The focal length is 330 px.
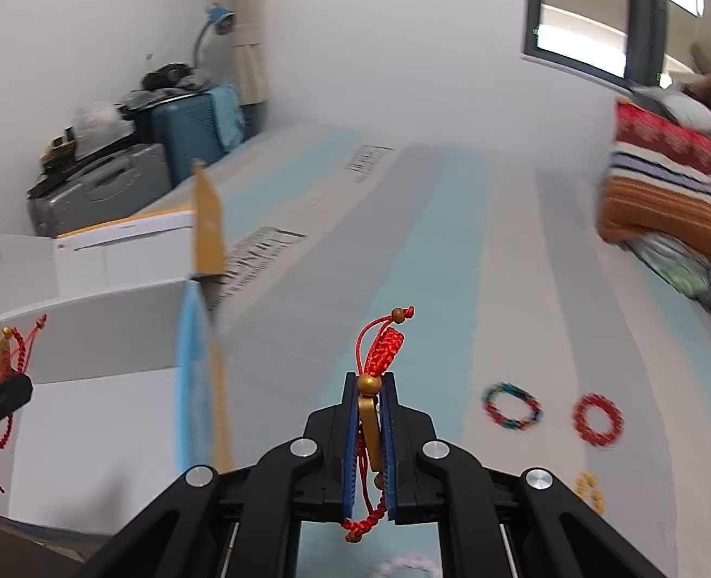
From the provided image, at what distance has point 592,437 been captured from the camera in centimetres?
27.3

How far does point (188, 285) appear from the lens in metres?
0.286

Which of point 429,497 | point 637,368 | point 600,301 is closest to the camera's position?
point 429,497

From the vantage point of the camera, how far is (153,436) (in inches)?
10.87

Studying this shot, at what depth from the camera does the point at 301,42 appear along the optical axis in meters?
1.010

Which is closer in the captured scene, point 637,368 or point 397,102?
point 637,368

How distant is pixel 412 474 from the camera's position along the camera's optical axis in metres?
0.065

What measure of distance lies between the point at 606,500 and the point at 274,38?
156.4 cm

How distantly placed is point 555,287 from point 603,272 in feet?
0.626

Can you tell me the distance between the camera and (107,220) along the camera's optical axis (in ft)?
2.345

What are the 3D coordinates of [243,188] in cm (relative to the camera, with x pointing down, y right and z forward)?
(-26.1, -29.3, 80.4)

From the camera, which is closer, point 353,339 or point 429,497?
point 429,497

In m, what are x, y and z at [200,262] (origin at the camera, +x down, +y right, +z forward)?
(-0.029, -0.162, 0.321)

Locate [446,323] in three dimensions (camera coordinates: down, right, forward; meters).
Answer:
(0.046, 0.123, 0.437)

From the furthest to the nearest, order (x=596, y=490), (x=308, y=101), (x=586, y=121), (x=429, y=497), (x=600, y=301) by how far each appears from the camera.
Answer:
(x=308, y=101) > (x=586, y=121) > (x=600, y=301) > (x=596, y=490) > (x=429, y=497)

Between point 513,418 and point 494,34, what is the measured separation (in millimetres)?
1163

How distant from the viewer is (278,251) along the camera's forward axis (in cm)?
57.5

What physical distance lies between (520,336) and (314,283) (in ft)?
1.013

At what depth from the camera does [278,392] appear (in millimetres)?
335

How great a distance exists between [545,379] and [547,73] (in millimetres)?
1053

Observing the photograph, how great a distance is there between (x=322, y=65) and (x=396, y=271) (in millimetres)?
983

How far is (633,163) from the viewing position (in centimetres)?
58.6
